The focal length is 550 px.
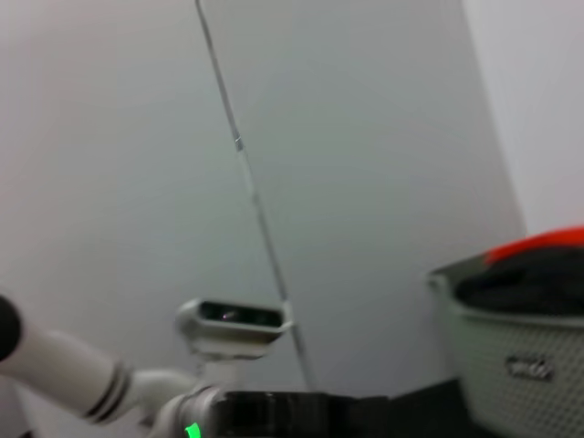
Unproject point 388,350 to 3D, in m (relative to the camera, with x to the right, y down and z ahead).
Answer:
(0.133, 0.192, 0.818)

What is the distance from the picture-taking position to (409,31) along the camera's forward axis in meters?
0.844

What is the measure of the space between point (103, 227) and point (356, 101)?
1.334ft

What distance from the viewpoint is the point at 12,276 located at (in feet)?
2.468

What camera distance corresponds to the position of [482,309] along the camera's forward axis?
59.4 centimetres

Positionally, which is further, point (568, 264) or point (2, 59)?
point (2, 59)

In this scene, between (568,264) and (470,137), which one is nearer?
(568,264)

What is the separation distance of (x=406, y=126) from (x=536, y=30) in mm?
213

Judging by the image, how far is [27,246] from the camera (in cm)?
75.6

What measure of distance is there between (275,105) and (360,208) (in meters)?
0.197

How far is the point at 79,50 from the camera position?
2.548 feet

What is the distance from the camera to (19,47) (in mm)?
768

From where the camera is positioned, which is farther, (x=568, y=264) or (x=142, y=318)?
(x=142, y=318)

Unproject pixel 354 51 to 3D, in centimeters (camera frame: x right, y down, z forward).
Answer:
(8.4, -25.3, 83.0)

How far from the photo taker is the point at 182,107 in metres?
0.790

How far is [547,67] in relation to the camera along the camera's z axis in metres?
0.763

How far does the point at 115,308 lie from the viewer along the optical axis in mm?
767

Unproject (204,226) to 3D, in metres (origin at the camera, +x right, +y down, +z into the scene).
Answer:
(-0.133, 0.009, 0.786)

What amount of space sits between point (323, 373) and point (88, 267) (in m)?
0.363

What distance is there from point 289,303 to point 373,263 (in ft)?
0.453

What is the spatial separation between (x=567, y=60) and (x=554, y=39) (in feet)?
0.114
